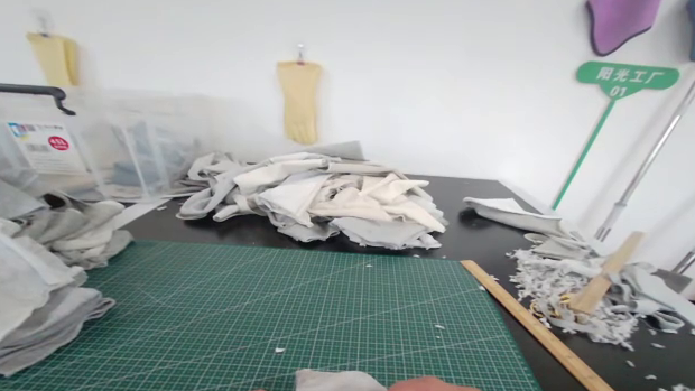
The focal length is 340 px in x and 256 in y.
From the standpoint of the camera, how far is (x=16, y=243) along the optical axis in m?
0.409

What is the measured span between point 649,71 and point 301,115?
111.1 cm

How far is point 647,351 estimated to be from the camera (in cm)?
36.8

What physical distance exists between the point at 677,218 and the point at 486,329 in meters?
1.781

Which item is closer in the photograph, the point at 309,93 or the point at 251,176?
the point at 251,176

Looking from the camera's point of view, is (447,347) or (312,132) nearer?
(447,347)

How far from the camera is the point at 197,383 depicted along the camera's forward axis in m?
0.295

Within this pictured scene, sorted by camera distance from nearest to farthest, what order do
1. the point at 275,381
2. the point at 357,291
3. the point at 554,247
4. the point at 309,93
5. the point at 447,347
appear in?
1. the point at 275,381
2. the point at 447,347
3. the point at 357,291
4. the point at 554,247
5. the point at 309,93

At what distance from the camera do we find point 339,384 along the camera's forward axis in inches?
8.62

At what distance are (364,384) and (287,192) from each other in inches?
21.11

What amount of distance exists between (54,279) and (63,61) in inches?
45.14

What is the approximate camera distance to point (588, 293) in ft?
1.515

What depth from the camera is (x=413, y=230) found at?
0.668 m

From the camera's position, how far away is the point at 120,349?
1.124 ft

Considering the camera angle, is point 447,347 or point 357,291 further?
point 357,291

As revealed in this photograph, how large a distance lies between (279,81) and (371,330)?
1.153 meters

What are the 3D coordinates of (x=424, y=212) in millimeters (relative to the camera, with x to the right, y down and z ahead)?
(158, 48, 710)

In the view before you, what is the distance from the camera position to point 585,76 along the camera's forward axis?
3.951 ft

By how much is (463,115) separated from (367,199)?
786 millimetres

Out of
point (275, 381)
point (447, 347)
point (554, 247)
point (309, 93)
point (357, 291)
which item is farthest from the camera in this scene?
point (309, 93)

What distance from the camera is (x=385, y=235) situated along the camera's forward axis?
643 mm

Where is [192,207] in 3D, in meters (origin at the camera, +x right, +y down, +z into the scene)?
(-0.328, 0.038, 0.765)

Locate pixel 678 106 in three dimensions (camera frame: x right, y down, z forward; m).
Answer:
(1.077, -0.370, 1.196)
